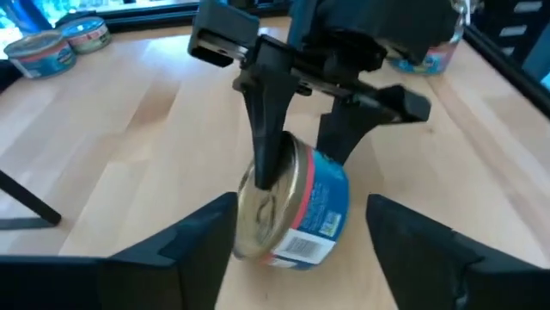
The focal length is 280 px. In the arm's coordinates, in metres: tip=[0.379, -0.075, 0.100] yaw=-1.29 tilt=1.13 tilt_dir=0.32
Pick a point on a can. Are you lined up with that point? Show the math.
Can: at (293, 215)
Spot straight below the gripper: (307, 301)
Gap right in the picture ≈ -0.004 m
Gap up in the picture ≈ 0.019 m
Picture right, in the arm's axes = (cos(yaw), sin(yaw)) = (cos(-1.29), sin(-1.29)) = (0.277, -0.961)
Picture up, in the arm's axes = (-sin(yaw), cos(yaw)) = (0.961, 0.277)
Move = gap right × picture right + gap up × picture up = -0.004 × (0.277, -0.961) + 0.019 × (0.961, 0.277) = (0.017, 0.009) m
Goal = tip + move = (0.379, -0.075) + (0.017, 0.009) = (0.396, -0.066) m
Length of the move = √(0.017² + 0.009²) = 0.019 m
Lined up (within 0.02 m)? 0.019 < 0.02, so yes
